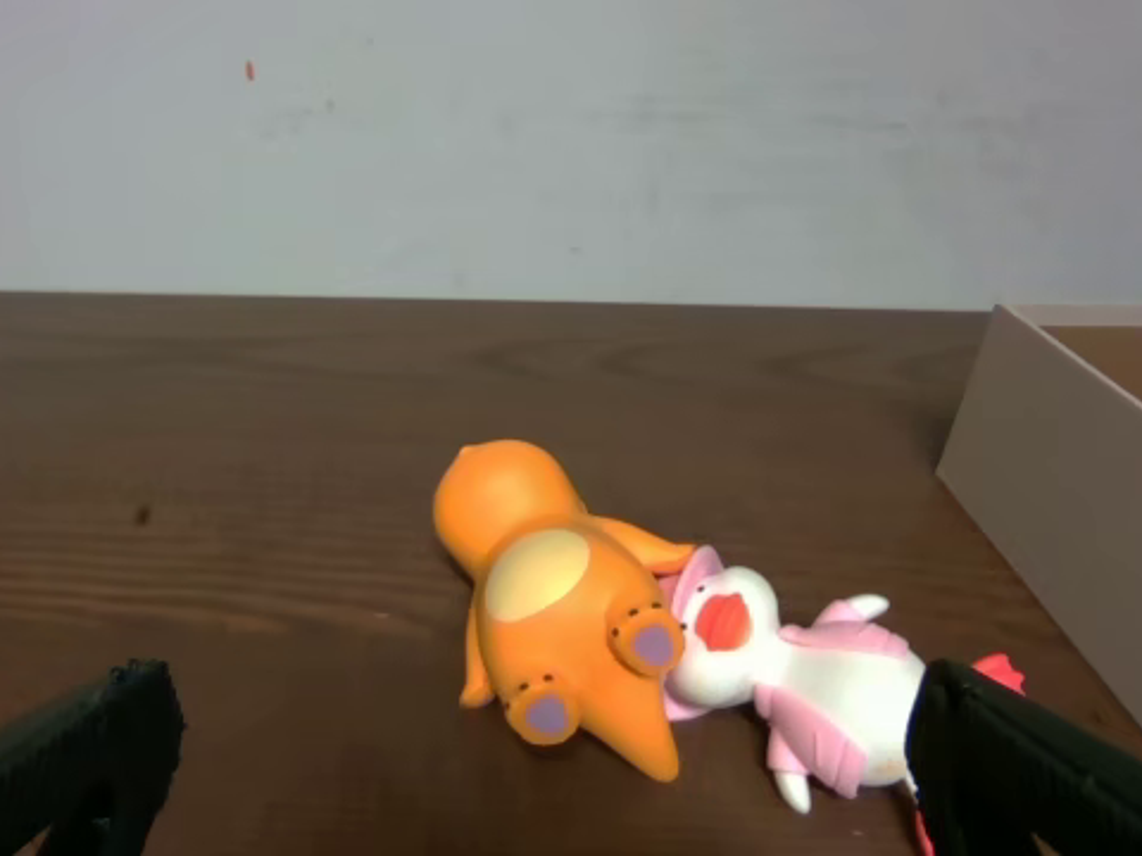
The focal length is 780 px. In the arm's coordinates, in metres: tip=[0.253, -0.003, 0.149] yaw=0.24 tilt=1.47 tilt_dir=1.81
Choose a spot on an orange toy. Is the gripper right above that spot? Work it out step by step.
Orange toy: pixel (576, 640)
Where the gripper would land: below the picture
Error right in the picture ≈ 0.018 m
Error up in the picture ≈ 0.110 m
Picture right, in the arm's axes = (cos(yaw), sin(yaw)) = (cos(0.24), sin(0.24)) = (0.971, 0.238)
Picture up, in the arm's axes = (-sin(yaw), cos(yaw)) = (-0.238, 0.971)
Move = error right · picture right + error up · picture up = 0.018 · (0.971, 0.238) + 0.110 · (-0.238, 0.971) = (-0.009, 0.111) m
New position = tip + move = (0.253, -0.003) + (-0.009, 0.111) = (0.244, 0.108) m
Distance to move = √((-0.009)² + 0.111²) = 0.111 m
Lined up (within 0.02 m)? 0.111 ≥ 0.02, so no
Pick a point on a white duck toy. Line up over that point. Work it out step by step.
White duck toy: pixel (829, 676)
Where the gripper would land: below the picture
Error right in the picture ≈ 0.103 m
Error up in the picture ≈ 0.112 m
Picture right, in the arm's axes = (cos(yaw), sin(yaw)) = (cos(0.24), sin(0.24)) = (0.971, 0.238)
Picture up, in the arm's axes = (-sin(yaw), cos(yaw)) = (-0.238, 0.971)
Move = error right · picture right + error up · picture up = 0.103 · (0.971, 0.238) + 0.112 · (-0.238, 0.971) = (0.073, 0.133) m
New position = tip + move = (0.253, -0.003) + (0.073, 0.133) = (0.326, 0.130) m
Distance to move = √(0.073² + 0.133²) = 0.152 m
Lined up before moving (within 0.02 m)? 0.152 ≥ 0.02, so no
